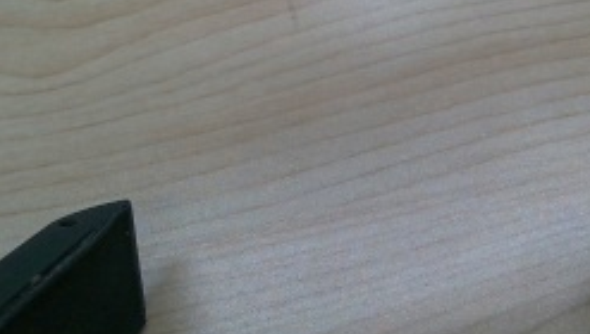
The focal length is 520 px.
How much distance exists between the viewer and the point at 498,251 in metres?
0.097

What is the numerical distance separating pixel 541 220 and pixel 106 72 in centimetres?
10.3

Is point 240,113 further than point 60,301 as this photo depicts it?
Yes

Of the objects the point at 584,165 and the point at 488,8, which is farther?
the point at 488,8

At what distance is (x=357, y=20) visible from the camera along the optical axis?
0.422 ft

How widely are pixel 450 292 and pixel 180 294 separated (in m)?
0.051

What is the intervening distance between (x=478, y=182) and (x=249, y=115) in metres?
0.052

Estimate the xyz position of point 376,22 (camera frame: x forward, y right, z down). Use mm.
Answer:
(127, 20, -35)

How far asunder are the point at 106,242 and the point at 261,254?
0.109 feet

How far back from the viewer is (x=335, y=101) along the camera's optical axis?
118 mm

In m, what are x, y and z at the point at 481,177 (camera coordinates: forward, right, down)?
(0.105, 0.039, 0.002)

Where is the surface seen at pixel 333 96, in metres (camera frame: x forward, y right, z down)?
(0.118, 0.009, -0.016)

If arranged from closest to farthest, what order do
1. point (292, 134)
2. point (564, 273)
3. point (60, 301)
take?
point (60, 301) → point (564, 273) → point (292, 134)

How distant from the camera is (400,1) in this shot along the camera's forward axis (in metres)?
0.130

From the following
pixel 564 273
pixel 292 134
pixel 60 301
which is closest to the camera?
pixel 60 301

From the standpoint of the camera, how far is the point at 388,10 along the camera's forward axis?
0.129 m

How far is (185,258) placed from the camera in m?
0.104

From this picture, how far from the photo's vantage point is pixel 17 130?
0.122 m

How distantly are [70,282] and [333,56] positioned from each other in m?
0.078

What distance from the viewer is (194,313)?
0.098 metres

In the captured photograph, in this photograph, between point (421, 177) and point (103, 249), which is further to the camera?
point (421, 177)

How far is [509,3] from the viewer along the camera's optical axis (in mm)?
127
